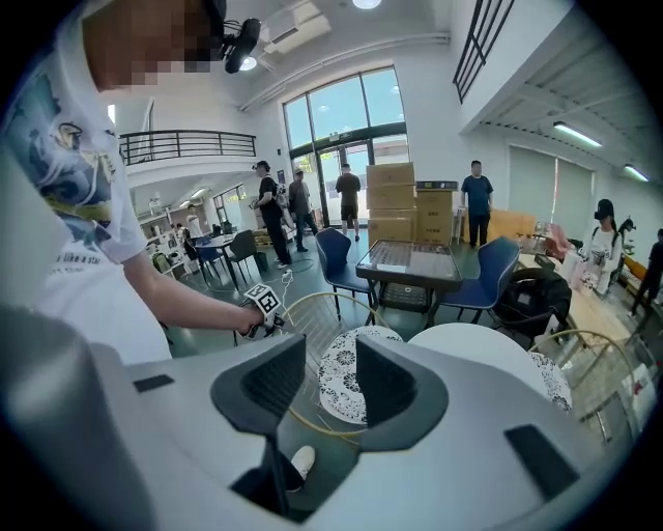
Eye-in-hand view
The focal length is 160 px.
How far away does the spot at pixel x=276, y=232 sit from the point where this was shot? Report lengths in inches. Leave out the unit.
100.7
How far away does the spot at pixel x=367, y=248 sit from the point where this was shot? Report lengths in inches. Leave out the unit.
120.9
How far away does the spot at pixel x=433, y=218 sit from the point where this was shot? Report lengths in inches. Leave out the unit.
87.9
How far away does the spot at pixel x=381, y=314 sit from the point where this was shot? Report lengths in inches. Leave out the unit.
57.3
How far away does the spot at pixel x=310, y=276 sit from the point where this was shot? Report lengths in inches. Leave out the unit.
91.6
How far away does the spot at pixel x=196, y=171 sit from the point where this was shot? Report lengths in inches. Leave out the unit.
113.2
